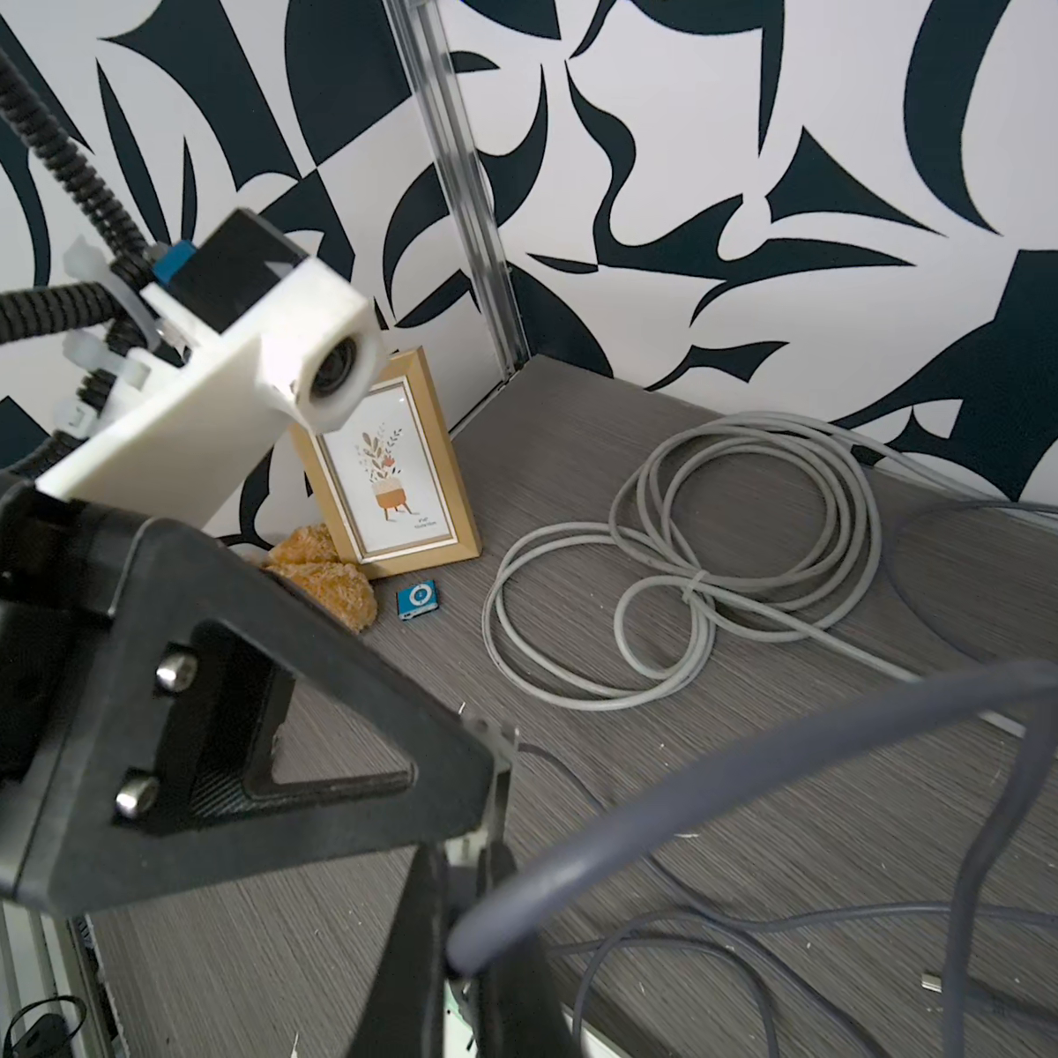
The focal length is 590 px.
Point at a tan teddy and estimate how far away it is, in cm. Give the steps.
Pixel: (308, 563)
Edges: (285, 540), (376, 604)
Size in the image = sqrt((376 - 285)^2 + (604 - 540)^2) = 111 px
Actual size: about 11.1 cm
Distance from the camera = focal length * actual size / size in the image = 590 * 11.1 / 111 = 59.0 cm
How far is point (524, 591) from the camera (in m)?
0.542
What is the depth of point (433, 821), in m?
0.111
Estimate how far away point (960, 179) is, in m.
0.359
